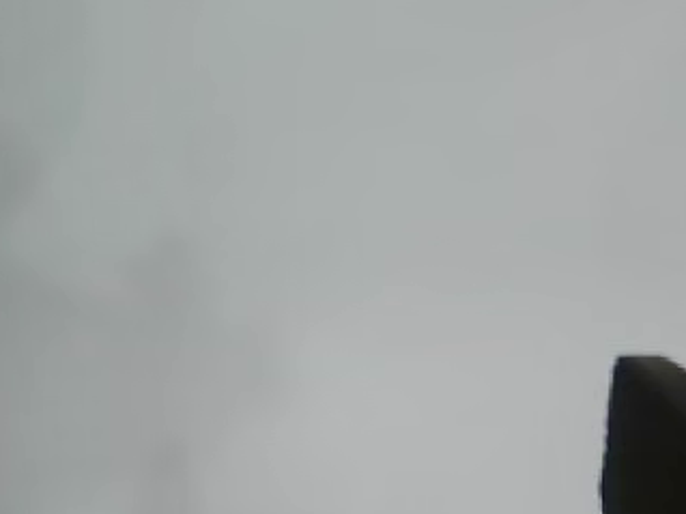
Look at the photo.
Question: From the camera's point of view, which is nearer: point column 446, row 59 or point column 547, row 312?
Answer: point column 547, row 312

Question: From the camera's point of view, which is nearer: point column 143, row 119 or point column 222, row 495?
Answer: point column 222, row 495

Question: How far is point column 138, row 441 from me, looking through this camera?
Answer: about 355 millimetres

Question: How far apart, point to point, are point column 547, row 312 and point column 138, row 441?
Answer: about 144 millimetres

Question: What's the z-distance of point column 317, row 433 from the camera?
Answer: about 359 millimetres

Question: How far is point column 435, row 276 from me, looking through this camera?
Answer: about 395 millimetres

Question: Report the point-to-point distance between point column 143, row 119 and point column 435, row 276.
Answer: about 135 millimetres

